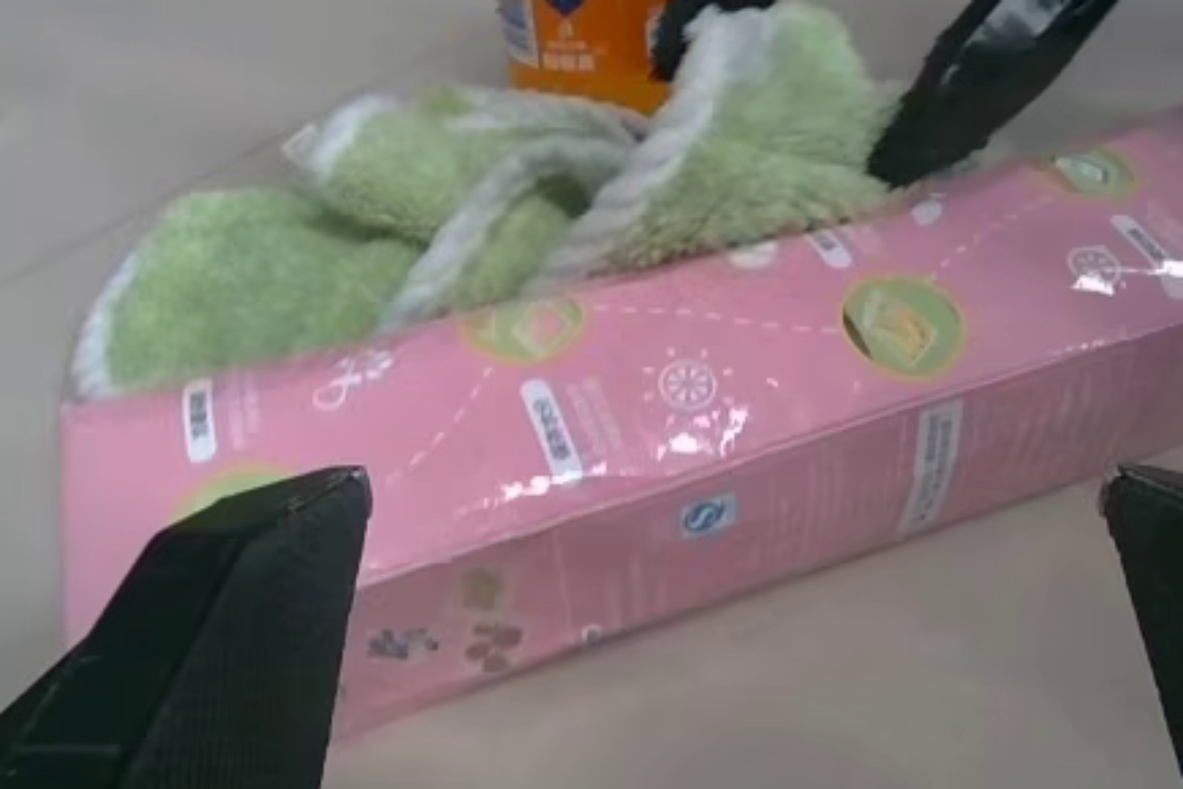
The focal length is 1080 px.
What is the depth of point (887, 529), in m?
0.211
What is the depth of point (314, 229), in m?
0.283
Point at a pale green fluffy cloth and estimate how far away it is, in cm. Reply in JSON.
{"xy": [452, 199], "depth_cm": 26.0}
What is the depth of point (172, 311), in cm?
26.7
